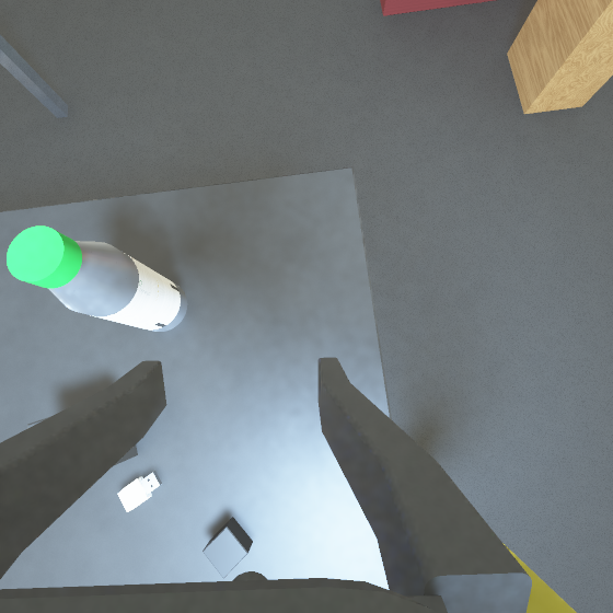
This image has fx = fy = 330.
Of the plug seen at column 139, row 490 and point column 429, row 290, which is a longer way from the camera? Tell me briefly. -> Farther: point column 429, row 290
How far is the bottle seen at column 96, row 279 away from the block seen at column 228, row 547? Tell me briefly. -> Just about 20.8 centimeters.
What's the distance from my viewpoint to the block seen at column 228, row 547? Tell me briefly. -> Roughly 24.0 centimeters from the viewpoint.
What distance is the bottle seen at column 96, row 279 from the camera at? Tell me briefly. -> Somewhere near 18.9 centimeters.
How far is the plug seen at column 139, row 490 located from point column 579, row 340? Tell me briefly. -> Estimated: 124.9 centimeters.
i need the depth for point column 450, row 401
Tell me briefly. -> Looks like 101.2 centimeters.
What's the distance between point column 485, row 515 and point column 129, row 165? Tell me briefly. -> Close to 165.4 centimeters.
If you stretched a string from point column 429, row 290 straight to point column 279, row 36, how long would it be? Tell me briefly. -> approx 117.3 centimeters
